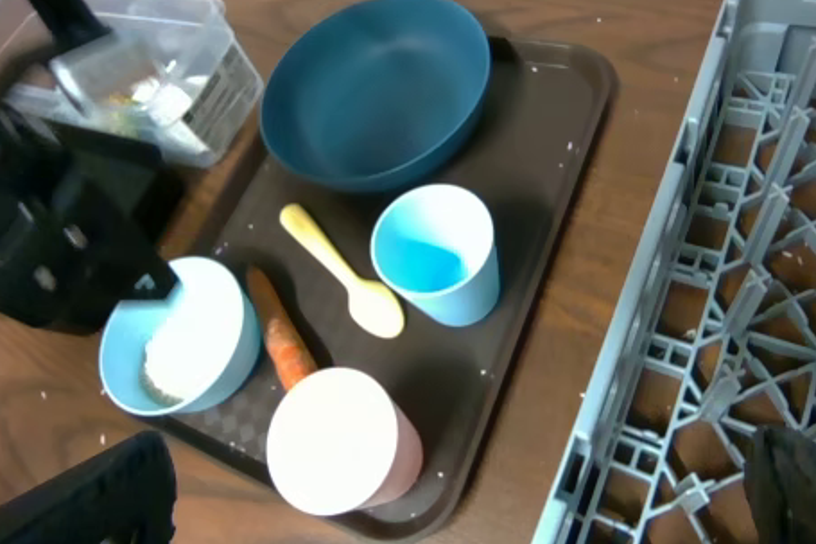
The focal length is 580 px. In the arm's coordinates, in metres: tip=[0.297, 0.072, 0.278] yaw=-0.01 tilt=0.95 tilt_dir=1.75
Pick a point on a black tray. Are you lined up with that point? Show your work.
Black tray: at (440, 367)
Where the gripper would land if lowered straight down: (563, 541)
Offset right in the image ≈ -0.082 m
Offset up in the image ≈ 0.115 m
Image right, in the arm's axes = (cos(yaw), sin(yaw)) = (cos(-0.01), sin(-0.01)) = (1.000, -0.010)
Image up, in the arm's axes = (-sin(yaw), cos(yaw)) = (0.010, 1.000)
Move = offset right × image right + offset up × image up = -0.082 × (1.000, -0.010) + 0.115 × (0.010, 1.000) = (-0.081, 0.116) m
New position = tip + move = (0.297, 0.072) + (-0.081, 0.116) = (0.216, 0.188) m
Length of the move = √((-0.081)² + 0.116²) = 0.141 m
Lined up (within 0.02 m)? 0.141 ≥ 0.02, so no
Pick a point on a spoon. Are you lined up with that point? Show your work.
Spoon: at (375, 309)
Where the gripper would land if lowered straight down: (563, 541)
Offset right in the image ≈ -0.130 m
Offset up in the image ≈ 0.161 m
Image right, in the arm's axes = (cos(yaw), sin(yaw)) = (cos(-0.01), sin(-0.01)) = (1.000, -0.010)
Image up, in the arm's axes = (-sin(yaw), cos(yaw)) = (0.010, 1.000)
Move = offset right × image right + offset up × image up = -0.130 × (1.000, -0.010) + 0.161 × (0.010, 1.000) = (-0.128, 0.162) m
New position = tip + move = (0.297, 0.072) + (-0.128, 0.162) = (0.169, 0.234) m
Length of the move = √((-0.128)² + 0.162²) = 0.206 m
Lined up (within 0.02 m)? 0.206 ≥ 0.02, so no
